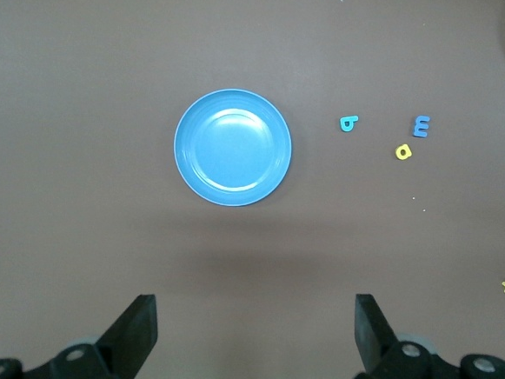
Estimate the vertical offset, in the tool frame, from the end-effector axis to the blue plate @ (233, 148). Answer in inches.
Shift 2.8 inches up.
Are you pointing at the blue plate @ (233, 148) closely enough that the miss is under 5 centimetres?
nope
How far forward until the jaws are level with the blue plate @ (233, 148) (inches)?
I'd say 16.9 inches.
